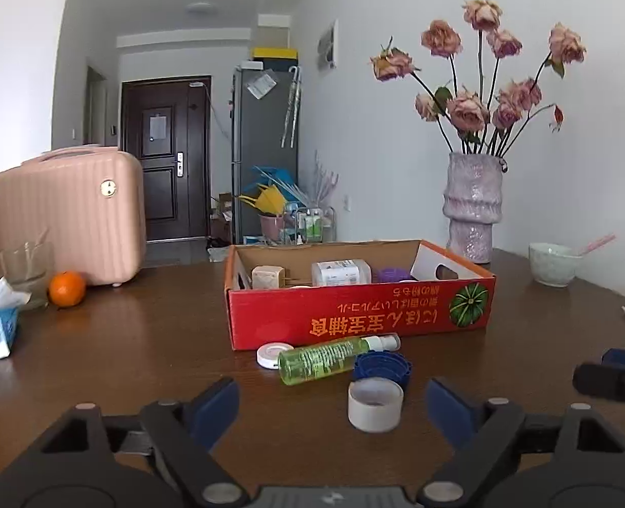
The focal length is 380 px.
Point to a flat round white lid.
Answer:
[273,355]

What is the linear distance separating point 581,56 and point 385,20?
1238 millimetres

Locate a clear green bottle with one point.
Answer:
(337, 358)

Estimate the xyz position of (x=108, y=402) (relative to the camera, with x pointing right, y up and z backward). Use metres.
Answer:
(-0.187, -0.129, -0.289)

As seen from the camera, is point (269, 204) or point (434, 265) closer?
point (434, 265)

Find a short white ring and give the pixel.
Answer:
(376, 403)

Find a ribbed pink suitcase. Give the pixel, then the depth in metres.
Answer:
(68, 217), 0.539 metres

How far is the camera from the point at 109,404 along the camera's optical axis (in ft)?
0.938

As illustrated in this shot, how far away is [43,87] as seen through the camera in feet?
6.684

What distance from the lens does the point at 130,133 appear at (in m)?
4.203

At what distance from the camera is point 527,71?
2.540 ft

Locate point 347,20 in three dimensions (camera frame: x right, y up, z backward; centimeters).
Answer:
(18.5, 137.7, -191.7)

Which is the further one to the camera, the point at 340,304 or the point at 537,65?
the point at 537,65

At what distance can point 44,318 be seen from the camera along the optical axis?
459mm

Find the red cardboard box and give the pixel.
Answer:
[362, 318]

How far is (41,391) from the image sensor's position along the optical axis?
290 mm

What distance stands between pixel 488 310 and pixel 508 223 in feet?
1.917

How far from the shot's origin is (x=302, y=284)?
611 mm

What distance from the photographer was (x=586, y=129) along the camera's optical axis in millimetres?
630

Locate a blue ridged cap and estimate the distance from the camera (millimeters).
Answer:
(383,367), 328 millimeters

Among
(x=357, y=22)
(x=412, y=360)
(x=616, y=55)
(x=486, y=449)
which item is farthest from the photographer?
(x=357, y=22)

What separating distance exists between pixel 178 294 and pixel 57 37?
9.060ft

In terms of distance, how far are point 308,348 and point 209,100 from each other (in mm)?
4703
